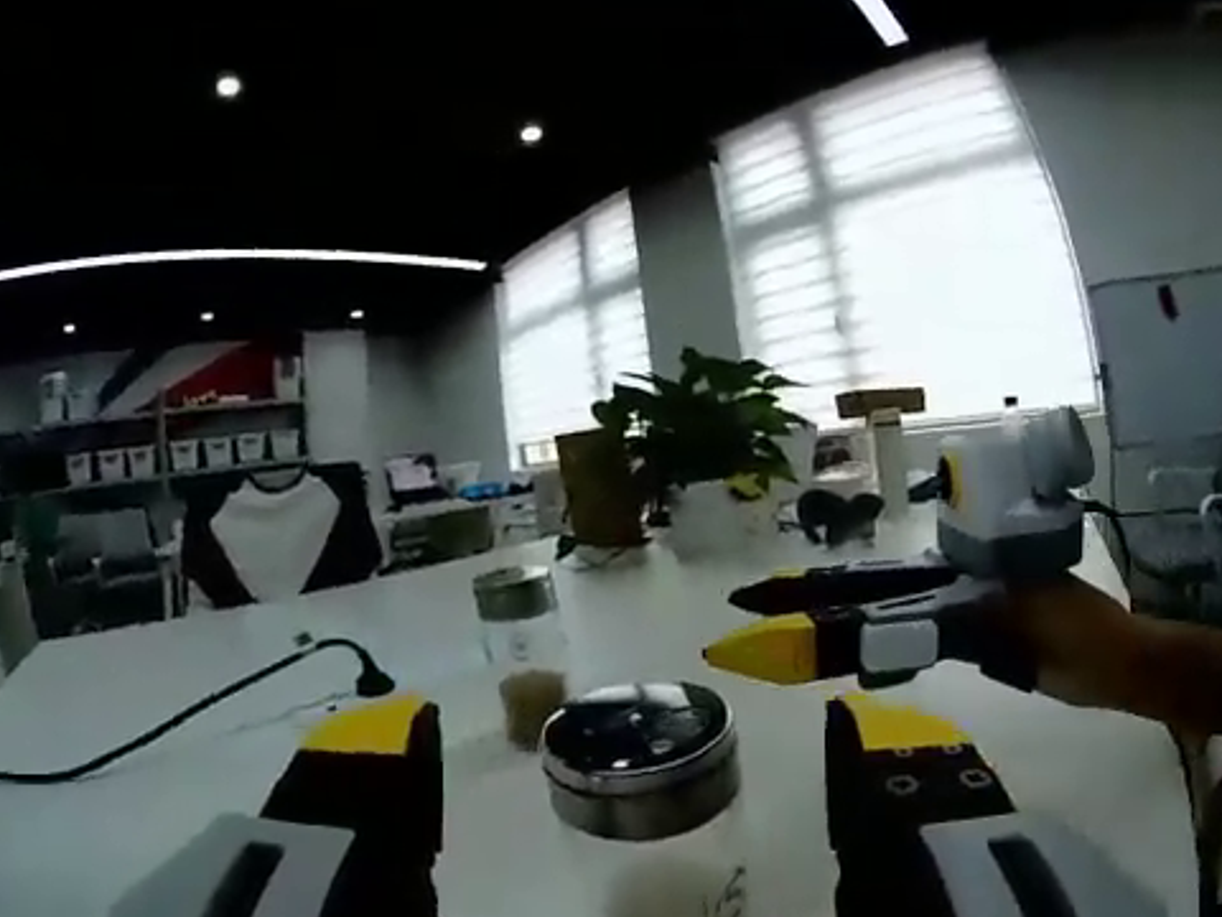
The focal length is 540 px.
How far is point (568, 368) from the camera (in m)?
3.73
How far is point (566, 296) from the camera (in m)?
3.68
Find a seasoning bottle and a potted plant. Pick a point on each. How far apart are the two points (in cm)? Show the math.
Seasoning bottle: at (515, 602), depth ≈ 32.7 cm
Potted plant: at (703, 431), depth ≈ 92.6 cm
Gap across the image ≈ 24.4 cm
Depth gap = 92.6 − 32.7 = 59.9 cm
Total distance = √(gap across the image² + depth gap²) = √(24.4² + 59.9²) = 64.7 cm
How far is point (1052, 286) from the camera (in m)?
1.60
